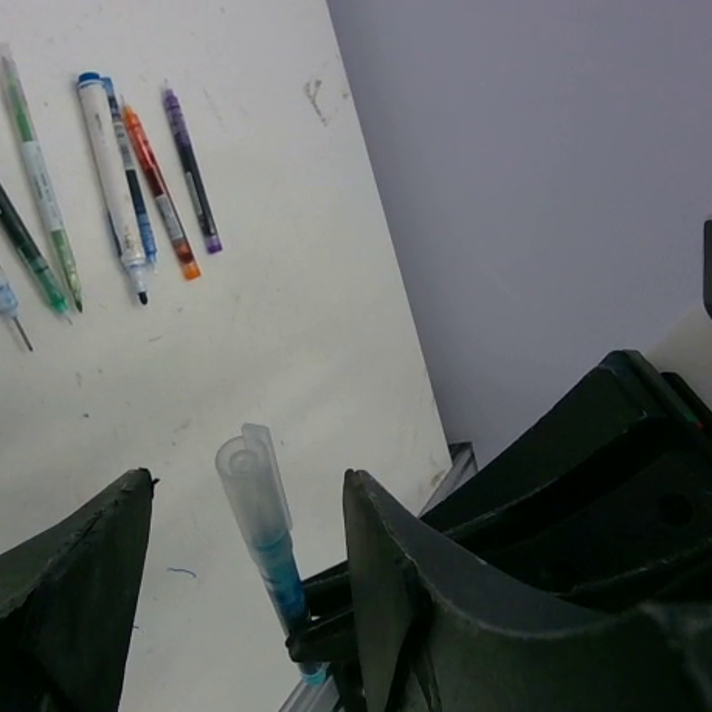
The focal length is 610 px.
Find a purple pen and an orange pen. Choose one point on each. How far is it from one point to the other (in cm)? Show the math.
Purple pen: at (183, 146), depth ≈ 41.7 cm
Orange pen: at (143, 148), depth ≈ 38.3 cm
Offset across the image ≈ 2.4 cm
Depth offset = 41.7 - 38.3 = 3.4 cm
Distance = √(offset across the image² + depth offset²) = √(2.4² + 3.4²) = 4.2 cm
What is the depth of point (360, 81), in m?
0.696
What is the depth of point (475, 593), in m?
0.078
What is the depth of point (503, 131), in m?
0.641
